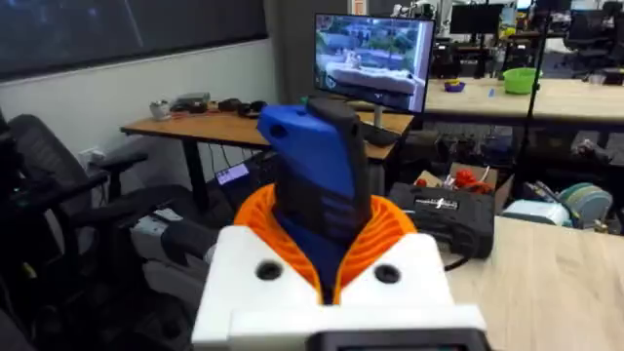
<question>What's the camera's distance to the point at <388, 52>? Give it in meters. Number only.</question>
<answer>1.48</answer>
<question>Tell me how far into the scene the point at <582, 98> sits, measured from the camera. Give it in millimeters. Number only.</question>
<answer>2076</answer>
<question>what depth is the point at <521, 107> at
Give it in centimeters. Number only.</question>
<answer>200</answer>
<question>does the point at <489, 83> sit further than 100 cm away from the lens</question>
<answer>yep</answer>
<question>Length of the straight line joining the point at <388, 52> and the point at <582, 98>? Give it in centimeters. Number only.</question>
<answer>139</answer>
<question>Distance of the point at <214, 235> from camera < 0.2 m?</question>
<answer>nope</answer>
